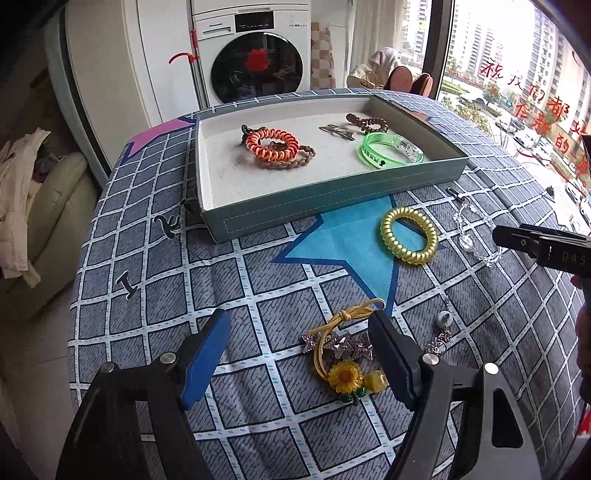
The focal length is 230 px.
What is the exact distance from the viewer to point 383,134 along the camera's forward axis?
0.246m

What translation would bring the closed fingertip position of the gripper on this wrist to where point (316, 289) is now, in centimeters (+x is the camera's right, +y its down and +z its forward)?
(1.2, -1.1, 1.7)

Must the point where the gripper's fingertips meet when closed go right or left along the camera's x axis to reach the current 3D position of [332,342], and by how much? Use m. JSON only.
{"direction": "right", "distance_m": 0.020}

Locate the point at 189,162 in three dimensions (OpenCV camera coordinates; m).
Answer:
(-0.134, -0.112, 0.245)

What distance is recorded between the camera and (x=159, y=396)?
5.0cm

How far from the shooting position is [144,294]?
0.479ft

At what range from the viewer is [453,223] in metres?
0.182

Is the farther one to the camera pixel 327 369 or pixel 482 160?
pixel 482 160

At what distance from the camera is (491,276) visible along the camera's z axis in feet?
0.483

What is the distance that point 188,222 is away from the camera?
0.182m

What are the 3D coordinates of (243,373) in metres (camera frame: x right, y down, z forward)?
(-0.031, 0.070, 0.116)

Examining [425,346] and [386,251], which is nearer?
[425,346]

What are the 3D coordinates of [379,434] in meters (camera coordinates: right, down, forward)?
(0.046, 0.103, 0.092)

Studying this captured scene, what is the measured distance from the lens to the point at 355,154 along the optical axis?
236mm

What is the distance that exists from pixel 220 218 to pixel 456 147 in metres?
0.278

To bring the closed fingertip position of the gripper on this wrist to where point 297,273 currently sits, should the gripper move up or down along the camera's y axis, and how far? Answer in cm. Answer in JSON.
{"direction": "up", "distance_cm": 2.1}

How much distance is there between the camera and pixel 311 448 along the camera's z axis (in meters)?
0.089

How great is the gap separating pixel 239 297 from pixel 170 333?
0.056 meters

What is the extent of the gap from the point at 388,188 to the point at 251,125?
0.717ft

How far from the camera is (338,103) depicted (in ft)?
1.006

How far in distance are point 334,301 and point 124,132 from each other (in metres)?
1.043

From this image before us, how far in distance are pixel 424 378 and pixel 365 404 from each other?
6.1cm

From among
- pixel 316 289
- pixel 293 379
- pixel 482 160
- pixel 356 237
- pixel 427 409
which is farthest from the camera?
pixel 482 160

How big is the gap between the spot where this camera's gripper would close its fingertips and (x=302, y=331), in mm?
13

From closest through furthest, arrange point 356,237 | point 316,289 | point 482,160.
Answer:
point 316,289, point 356,237, point 482,160

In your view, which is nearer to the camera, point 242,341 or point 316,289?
point 242,341

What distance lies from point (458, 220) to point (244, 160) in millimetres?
232
